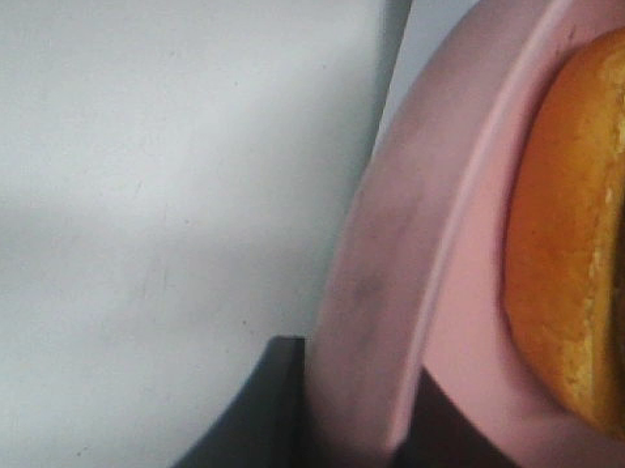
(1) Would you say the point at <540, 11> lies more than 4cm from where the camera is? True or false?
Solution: true
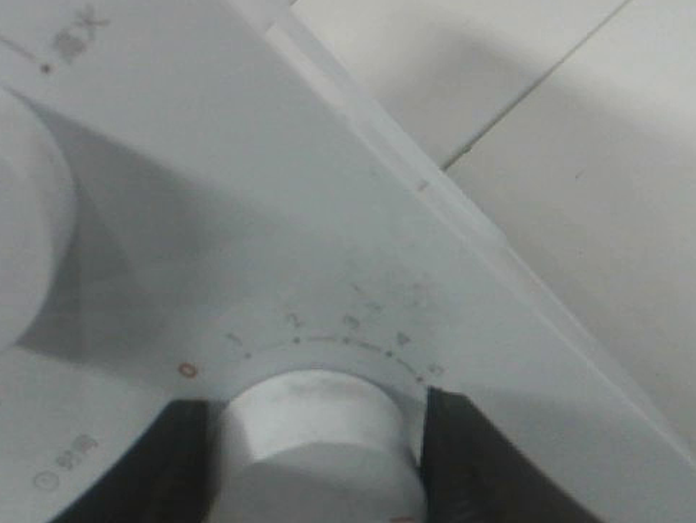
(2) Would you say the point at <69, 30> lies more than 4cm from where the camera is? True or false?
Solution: true
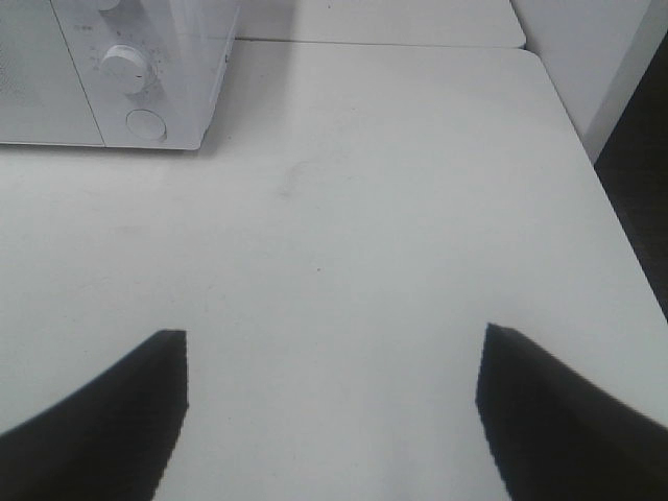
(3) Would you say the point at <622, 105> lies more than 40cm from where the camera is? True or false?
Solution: true
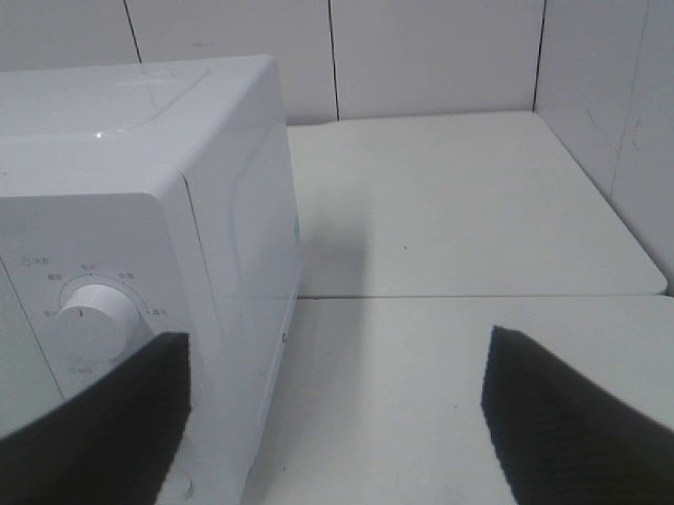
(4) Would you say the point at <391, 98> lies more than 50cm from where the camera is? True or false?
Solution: true
